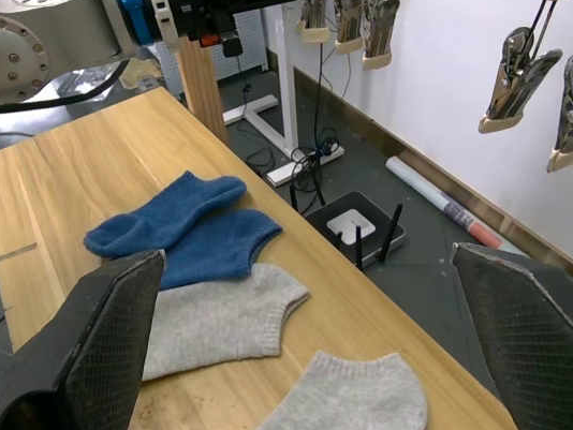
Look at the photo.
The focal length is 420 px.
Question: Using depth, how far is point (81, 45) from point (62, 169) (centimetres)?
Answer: Straight line: 35.8 centimetres.

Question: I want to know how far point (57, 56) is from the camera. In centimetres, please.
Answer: It's 26.6 centimetres away.

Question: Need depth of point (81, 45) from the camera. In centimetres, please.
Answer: About 27.1 centimetres from the camera.

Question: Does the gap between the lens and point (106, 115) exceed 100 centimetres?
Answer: No

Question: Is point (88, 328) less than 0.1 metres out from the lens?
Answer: Yes

